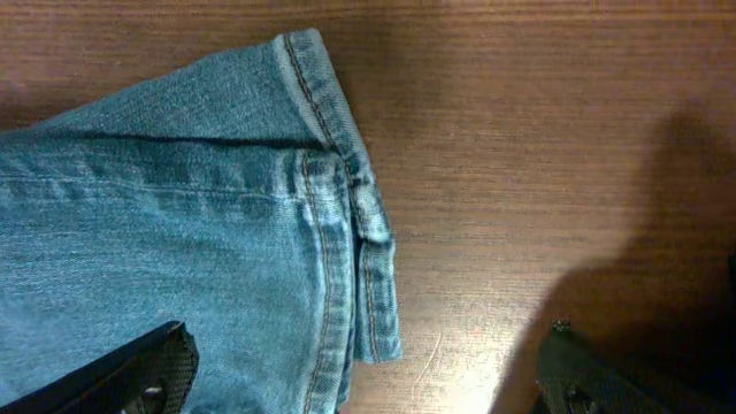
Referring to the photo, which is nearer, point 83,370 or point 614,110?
point 83,370

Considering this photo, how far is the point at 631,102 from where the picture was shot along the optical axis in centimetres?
15.0

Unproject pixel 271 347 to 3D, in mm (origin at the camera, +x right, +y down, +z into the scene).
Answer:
(-41, 63, 164)

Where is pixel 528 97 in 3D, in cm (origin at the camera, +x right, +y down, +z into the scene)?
(6.7, -4.4, 15.1)

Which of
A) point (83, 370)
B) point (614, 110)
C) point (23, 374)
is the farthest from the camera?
point (23, 374)

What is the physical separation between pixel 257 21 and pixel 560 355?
0.507ft

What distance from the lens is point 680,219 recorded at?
0.514ft

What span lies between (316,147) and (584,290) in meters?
0.132

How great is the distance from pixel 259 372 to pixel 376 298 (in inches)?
2.53

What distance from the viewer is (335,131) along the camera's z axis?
5.75 inches

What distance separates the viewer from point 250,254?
0.157 meters

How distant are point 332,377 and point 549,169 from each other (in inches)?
5.06

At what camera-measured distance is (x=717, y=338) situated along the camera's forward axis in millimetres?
165

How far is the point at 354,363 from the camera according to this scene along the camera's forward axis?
0.174 meters

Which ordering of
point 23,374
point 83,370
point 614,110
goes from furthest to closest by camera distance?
point 23,374 > point 614,110 > point 83,370

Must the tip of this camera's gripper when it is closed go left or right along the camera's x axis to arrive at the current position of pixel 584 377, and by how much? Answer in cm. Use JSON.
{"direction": "right", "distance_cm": 4.6}

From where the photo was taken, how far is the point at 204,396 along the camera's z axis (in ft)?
0.560

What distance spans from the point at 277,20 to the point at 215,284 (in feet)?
0.371

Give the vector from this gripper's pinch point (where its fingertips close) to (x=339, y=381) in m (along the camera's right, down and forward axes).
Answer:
(-0.011, 0.042, 0.068)

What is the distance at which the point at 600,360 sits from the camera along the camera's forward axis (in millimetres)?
73

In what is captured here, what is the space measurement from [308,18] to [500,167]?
9.9 cm

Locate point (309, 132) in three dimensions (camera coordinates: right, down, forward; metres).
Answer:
(-0.021, -0.029, 0.147)

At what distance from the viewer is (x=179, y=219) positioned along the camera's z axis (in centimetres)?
15.3

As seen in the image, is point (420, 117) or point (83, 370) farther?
point (420, 117)

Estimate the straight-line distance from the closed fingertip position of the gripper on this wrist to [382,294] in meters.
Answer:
0.062

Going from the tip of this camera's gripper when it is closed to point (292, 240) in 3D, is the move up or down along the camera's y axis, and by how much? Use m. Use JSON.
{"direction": "up", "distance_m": 0.020}

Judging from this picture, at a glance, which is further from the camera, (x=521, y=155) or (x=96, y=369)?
(x=521, y=155)
